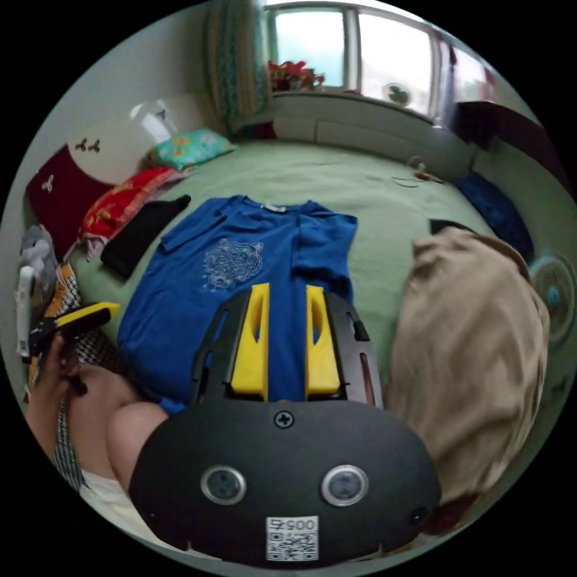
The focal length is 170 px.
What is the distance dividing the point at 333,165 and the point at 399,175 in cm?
48.0

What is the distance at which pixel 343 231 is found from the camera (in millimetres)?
420

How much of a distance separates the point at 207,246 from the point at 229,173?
0.63 meters

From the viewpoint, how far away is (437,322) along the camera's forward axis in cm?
16.6

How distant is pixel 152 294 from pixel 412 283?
590mm

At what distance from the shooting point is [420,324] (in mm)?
191

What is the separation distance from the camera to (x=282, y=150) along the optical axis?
103.6 cm

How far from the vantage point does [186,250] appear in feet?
1.38

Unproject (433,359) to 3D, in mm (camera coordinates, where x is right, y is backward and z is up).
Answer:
(169, -146, -78)

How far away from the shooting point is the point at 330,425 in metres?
0.04

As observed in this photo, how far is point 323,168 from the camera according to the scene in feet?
2.51

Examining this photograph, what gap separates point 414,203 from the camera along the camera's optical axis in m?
0.58

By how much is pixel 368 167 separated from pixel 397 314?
3.488 feet

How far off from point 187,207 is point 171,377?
61.7 centimetres

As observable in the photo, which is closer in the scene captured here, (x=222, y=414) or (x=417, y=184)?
(x=222, y=414)

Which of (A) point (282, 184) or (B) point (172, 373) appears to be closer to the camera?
(B) point (172, 373)

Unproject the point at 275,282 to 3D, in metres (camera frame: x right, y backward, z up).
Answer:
(-0.032, -0.353, 0.023)

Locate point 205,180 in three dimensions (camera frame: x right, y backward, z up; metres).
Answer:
(-0.463, -0.727, 0.614)

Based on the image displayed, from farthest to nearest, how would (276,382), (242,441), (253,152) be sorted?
1. (253,152)
2. (276,382)
3. (242,441)

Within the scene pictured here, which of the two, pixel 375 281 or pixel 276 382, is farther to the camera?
pixel 375 281

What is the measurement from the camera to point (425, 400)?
125 mm

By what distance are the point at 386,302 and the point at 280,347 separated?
0.23m

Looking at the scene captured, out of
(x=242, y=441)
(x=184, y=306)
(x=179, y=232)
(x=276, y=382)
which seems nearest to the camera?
(x=242, y=441)
